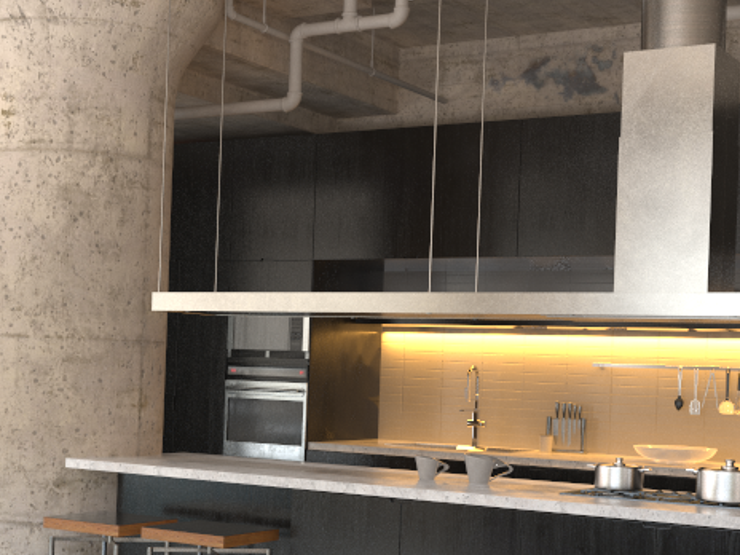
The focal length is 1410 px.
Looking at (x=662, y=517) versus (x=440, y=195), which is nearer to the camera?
(x=662, y=517)

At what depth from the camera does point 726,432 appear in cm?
913

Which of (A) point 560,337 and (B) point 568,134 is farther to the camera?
(A) point 560,337

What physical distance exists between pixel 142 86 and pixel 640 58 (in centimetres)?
265

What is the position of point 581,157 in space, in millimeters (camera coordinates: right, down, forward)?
(1249, -712, 8663)

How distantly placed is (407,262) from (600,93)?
1722 mm

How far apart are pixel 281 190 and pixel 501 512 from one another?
14.2 feet

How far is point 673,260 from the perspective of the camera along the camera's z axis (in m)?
5.81

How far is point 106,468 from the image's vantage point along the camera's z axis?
6756 millimetres

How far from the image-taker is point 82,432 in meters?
7.04

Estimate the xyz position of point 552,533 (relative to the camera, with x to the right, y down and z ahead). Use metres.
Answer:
(0.72, 1.02, 5.65)

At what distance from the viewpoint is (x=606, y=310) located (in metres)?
5.85

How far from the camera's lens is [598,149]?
8613 millimetres

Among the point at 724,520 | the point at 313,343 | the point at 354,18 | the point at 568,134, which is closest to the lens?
the point at 724,520

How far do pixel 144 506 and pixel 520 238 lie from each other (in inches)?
120

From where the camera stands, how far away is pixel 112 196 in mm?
7181

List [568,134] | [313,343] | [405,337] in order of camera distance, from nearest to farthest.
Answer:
[568,134], [313,343], [405,337]

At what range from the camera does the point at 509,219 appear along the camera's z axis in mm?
8851

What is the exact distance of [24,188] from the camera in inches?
280

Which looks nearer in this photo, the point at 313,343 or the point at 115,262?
the point at 115,262

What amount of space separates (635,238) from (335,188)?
12.5ft

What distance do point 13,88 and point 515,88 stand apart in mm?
4021

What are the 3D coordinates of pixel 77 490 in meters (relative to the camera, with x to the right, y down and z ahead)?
(-1.48, 1.08, 7.02)
